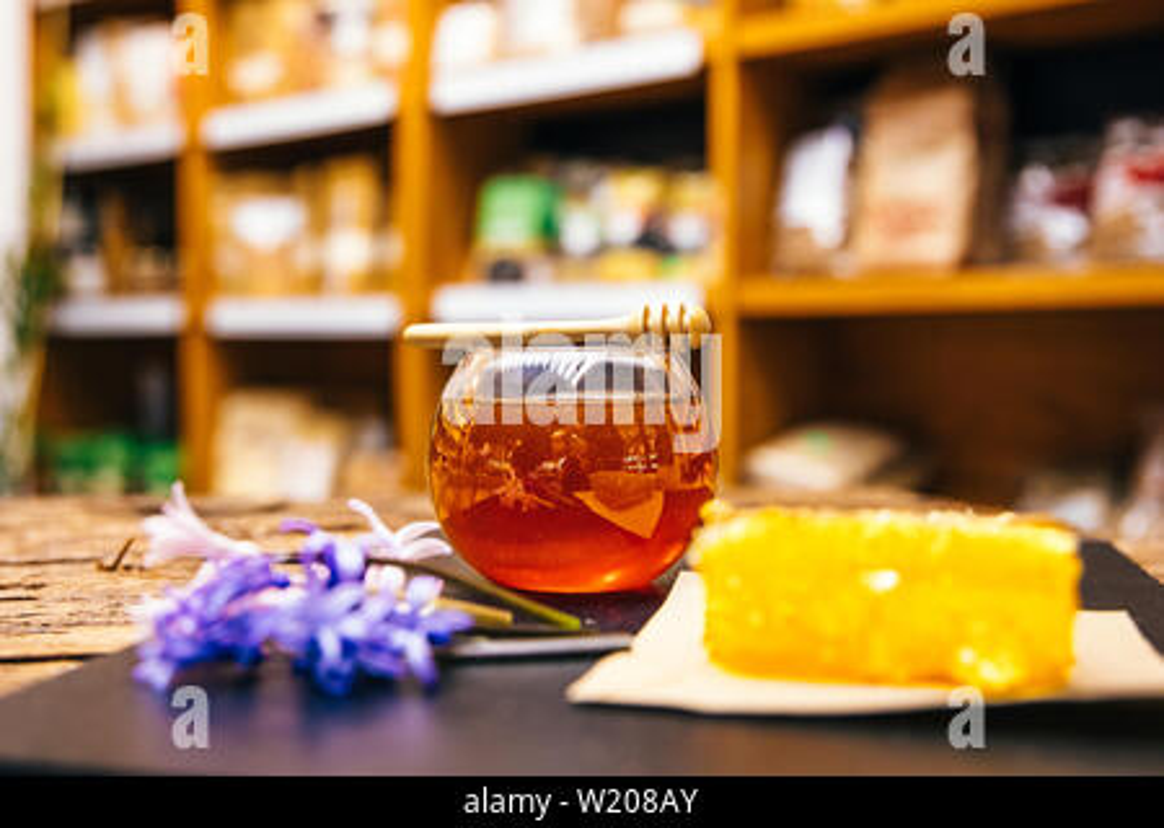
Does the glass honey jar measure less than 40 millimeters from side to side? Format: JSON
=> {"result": false}
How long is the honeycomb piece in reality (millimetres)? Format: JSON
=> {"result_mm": 101}
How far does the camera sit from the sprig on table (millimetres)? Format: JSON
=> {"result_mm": 510}
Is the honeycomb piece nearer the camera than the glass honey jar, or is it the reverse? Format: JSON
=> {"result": "honeycomb piece"}
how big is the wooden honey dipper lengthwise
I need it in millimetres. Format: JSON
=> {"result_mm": 100}
